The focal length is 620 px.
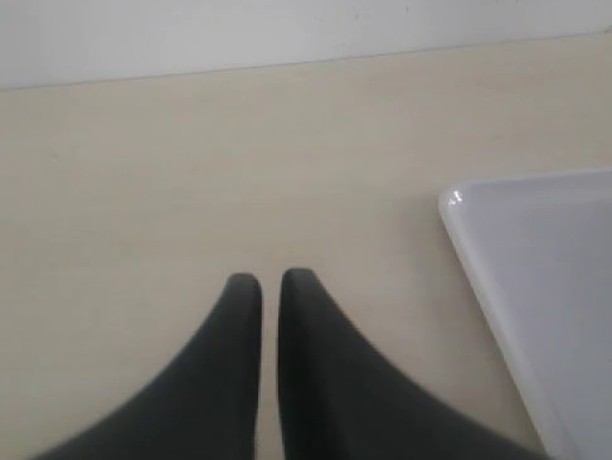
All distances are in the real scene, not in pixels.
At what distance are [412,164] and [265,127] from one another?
0.140 meters

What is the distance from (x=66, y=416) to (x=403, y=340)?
0.184 metres

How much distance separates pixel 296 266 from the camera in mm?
405

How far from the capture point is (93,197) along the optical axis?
18.90 inches

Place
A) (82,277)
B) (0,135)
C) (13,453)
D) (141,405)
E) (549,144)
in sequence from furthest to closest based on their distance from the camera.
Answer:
(0,135)
(549,144)
(82,277)
(13,453)
(141,405)

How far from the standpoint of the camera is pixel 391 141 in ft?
1.691

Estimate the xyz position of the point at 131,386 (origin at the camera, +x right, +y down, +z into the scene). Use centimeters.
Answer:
(-9.4, 8.4, 33.9)

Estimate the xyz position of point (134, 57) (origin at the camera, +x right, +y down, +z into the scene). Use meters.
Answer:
(-0.178, -0.179, 0.624)

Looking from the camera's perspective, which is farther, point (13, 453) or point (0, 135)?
point (0, 135)

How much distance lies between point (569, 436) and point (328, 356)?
261mm

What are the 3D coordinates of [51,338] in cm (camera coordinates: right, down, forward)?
(-15.2, 6.4, 36.9)

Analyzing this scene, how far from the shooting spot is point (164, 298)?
1.277 feet

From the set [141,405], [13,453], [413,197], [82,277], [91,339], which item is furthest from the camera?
[413,197]

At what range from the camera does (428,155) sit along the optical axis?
497 mm

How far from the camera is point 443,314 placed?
1.203 feet

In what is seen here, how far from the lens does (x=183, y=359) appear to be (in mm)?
84

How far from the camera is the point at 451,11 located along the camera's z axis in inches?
24.58

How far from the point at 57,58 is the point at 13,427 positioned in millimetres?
418

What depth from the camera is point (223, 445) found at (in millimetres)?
62

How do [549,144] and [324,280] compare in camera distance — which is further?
[549,144]

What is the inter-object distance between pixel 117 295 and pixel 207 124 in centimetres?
22.0

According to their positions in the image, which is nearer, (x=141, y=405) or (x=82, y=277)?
(x=141, y=405)

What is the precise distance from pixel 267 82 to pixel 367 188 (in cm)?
21.2
